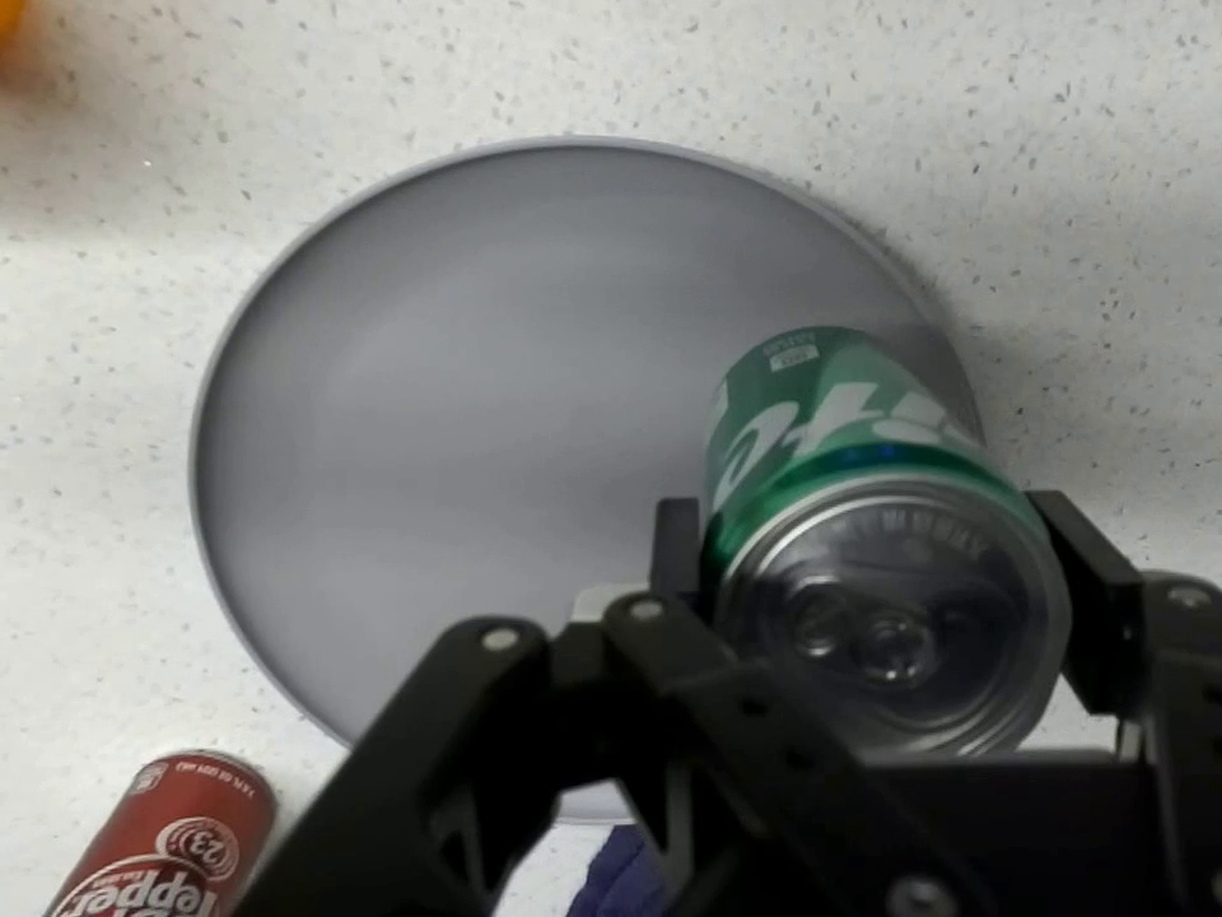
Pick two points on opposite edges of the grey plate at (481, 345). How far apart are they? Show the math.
Real span ≈ 23.1 cm
Edge pixels: (205, 558), (817, 205)
Apparent span = √((817 − 205)² + (558 − 205)²) = 707 px
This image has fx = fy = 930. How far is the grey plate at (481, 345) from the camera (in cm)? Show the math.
Distance = focal length × real span ÷ apparent span = 930 × 23.1 ÷ 707 = 30.4 cm
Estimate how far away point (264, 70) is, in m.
0.26
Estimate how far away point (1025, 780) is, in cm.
9.0
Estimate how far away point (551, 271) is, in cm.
28.6
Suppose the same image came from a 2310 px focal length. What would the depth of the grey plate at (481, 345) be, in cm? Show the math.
Distance = focal length × real span ÷ apparent span = 2310 × 23.1 ÷ 707 = 75.5 cm
